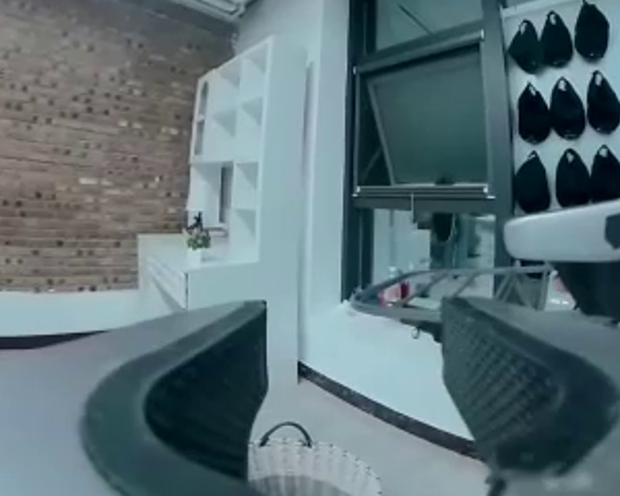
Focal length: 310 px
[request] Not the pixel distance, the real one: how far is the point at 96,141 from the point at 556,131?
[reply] 8.6 feet
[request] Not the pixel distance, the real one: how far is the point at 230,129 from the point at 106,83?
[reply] 3.1 feet
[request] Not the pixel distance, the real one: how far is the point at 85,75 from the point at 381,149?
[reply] 6.7 feet
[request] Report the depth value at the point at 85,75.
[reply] 5.4 feet
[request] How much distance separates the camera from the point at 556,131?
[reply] 3.3 feet
